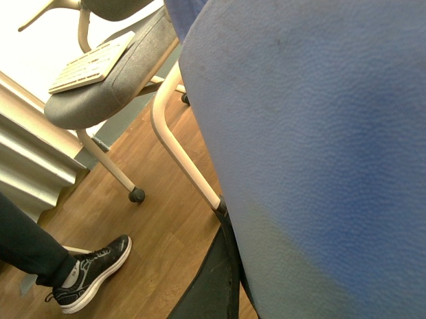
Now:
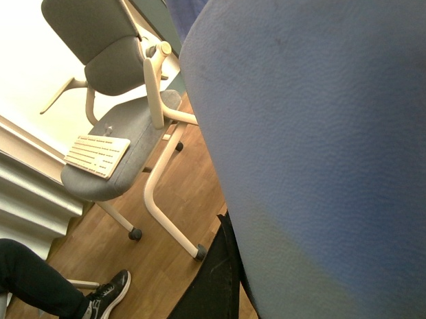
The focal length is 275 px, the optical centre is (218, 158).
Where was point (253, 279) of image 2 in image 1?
on the gripper
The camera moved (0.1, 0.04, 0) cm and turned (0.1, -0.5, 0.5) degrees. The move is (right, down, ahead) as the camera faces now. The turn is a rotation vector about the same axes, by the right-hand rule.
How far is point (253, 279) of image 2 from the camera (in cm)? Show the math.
Match in image 1: it moves with the camera, so can't triangulate
Depth ≈ 7.5 cm
